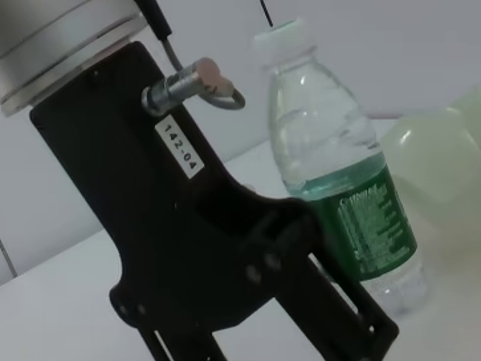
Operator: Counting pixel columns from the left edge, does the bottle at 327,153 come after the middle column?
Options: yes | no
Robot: yes
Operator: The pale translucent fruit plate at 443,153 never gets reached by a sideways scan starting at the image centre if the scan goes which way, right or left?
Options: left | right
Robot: left
